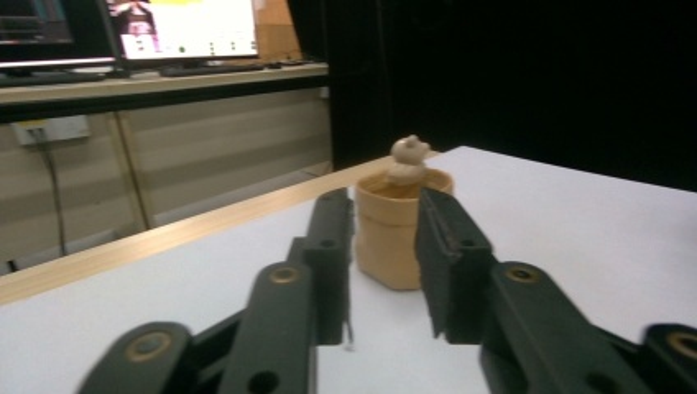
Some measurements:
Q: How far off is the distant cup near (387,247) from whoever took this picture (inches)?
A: 10.1 inches.
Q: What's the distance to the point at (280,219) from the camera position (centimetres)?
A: 38.7 centimetres.
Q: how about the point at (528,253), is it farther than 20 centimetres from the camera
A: Yes.
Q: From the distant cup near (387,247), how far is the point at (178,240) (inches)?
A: 10.0 inches.
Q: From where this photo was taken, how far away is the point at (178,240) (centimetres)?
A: 39.2 centimetres.
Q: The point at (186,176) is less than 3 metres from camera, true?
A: Yes.
